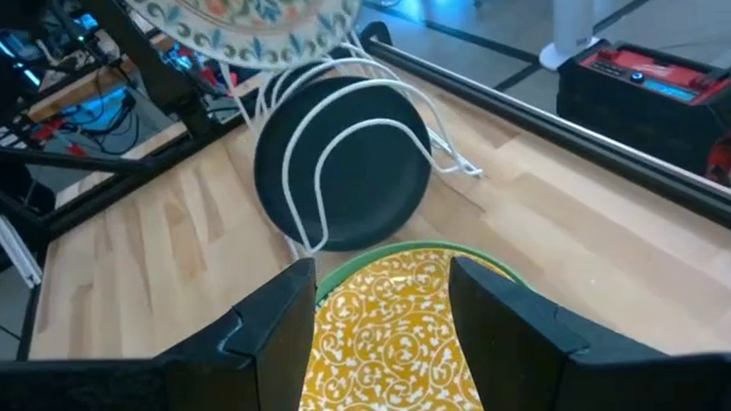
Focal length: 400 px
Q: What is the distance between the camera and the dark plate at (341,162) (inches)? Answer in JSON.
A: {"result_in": 16.6}
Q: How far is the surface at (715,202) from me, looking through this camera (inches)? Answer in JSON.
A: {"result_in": 14.0}
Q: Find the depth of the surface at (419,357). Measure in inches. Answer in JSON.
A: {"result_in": 13.2}
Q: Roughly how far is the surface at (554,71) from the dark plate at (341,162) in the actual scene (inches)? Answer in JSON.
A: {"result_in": 73.6}
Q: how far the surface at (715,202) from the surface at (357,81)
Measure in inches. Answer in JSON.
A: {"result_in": 13.4}
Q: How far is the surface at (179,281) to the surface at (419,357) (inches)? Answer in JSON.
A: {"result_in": 14.3}
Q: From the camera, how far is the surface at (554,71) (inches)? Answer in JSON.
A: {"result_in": 75.8}
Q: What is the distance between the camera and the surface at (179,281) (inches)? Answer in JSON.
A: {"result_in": 21.1}
